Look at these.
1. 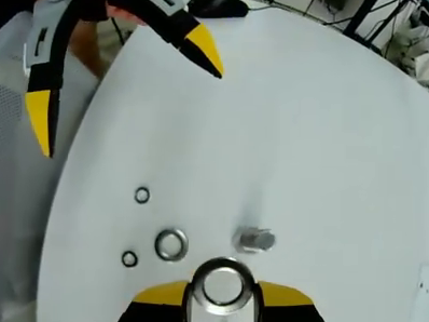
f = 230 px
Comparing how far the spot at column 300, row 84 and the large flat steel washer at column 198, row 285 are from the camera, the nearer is the large flat steel washer at column 198, row 285.
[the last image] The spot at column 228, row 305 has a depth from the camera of 113mm.
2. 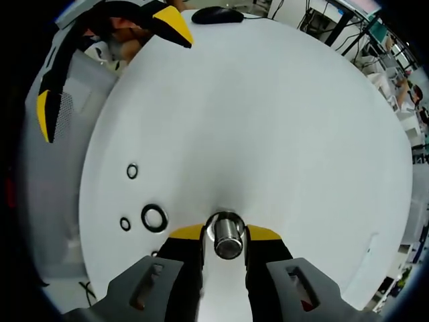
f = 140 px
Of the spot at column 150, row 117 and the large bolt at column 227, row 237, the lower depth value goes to the large bolt at column 227, row 237.
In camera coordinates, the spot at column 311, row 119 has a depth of 157mm.
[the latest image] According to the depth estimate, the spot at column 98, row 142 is 153mm from the camera.
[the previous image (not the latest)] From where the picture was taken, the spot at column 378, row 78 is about 354mm away.
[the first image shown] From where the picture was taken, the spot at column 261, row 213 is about 242mm away.
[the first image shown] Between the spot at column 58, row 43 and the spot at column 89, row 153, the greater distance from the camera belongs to the spot at column 89, row 153.
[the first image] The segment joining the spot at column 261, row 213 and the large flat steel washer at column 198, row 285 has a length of 141mm.
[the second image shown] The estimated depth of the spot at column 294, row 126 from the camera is 155mm.
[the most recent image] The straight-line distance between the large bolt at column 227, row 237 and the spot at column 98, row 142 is 212mm.
